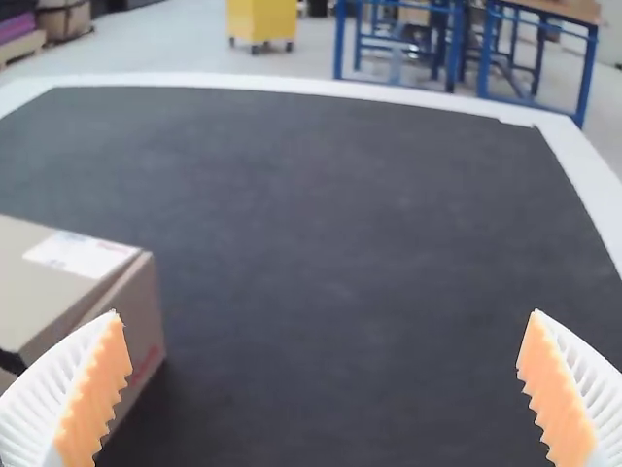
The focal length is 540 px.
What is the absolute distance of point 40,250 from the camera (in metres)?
0.301

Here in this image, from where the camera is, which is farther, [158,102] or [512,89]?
[512,89]

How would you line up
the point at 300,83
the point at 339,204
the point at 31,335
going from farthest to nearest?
the point at 300,83 > the point at 339,204 > the point at 31,335

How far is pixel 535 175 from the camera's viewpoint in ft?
2.276

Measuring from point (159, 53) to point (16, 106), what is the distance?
12.053 ft

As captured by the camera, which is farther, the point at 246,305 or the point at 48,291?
the point at 246,305

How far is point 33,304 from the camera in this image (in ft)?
0.818

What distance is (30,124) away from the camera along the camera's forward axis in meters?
0.803

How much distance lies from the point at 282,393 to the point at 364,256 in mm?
186

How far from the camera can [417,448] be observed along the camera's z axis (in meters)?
0.307

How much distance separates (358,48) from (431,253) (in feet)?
12.329

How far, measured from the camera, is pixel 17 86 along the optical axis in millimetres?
1058

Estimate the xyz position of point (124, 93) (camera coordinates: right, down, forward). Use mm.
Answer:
(-378, -296, 948)

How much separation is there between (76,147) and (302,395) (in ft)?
1.825

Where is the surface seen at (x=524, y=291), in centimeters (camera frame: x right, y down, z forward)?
(18.8, 4.2, 45.7)

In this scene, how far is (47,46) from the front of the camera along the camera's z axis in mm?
4784

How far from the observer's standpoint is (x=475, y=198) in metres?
0.614

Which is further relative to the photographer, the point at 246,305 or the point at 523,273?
the point at 523,273

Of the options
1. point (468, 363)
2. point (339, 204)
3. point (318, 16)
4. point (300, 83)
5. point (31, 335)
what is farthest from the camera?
point (318, 16)

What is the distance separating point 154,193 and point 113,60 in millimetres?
4130

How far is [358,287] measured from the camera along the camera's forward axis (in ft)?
1.487

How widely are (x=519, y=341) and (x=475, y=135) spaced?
1.610 ft

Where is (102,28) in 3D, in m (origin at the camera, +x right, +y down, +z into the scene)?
(-2.642, -2.652, 5.548)
